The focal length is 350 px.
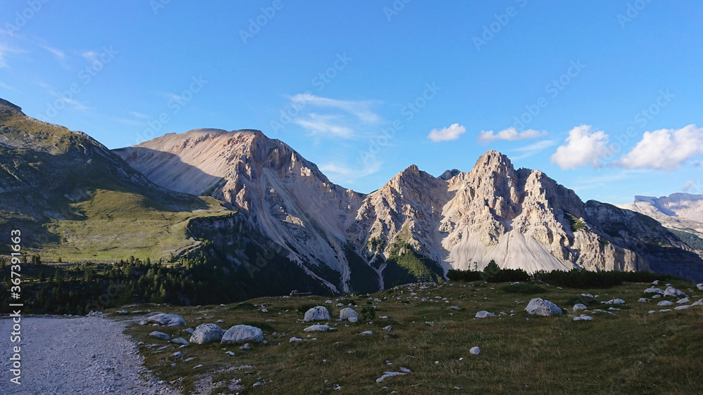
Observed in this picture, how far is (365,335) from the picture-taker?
26188 millimetres

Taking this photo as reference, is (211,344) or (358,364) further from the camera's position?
(211,344)

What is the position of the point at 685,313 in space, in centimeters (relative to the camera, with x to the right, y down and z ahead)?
(1954, 680, 2056)

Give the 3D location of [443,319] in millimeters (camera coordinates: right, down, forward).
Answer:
(9376, 12371, 35688)

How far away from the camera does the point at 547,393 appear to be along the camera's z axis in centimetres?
1345

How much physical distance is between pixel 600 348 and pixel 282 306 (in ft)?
144

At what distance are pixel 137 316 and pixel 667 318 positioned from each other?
57.7m

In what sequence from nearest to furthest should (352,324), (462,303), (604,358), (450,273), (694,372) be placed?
(694,372)
(604,358)
(352,324)
(462,303)
(450,273)

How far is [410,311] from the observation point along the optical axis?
140ft

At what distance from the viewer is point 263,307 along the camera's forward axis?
1997 inches

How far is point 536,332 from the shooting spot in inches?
949

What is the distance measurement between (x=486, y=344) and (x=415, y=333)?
6.62 metres

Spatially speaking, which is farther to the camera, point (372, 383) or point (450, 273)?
point (450, 273)

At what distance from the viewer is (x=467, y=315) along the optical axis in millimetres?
36969

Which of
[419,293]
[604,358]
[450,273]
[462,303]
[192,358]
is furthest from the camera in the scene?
[450,273]

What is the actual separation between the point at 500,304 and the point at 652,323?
75.9 ft

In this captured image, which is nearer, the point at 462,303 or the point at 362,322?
the point at 362,322

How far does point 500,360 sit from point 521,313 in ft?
58.7

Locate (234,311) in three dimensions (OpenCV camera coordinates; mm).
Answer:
(-16997, 16589, 51094)

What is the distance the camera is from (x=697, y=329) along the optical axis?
16.0 m

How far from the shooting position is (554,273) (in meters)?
63.6

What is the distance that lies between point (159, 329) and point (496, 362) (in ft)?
111

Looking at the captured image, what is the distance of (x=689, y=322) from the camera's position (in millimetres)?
17625
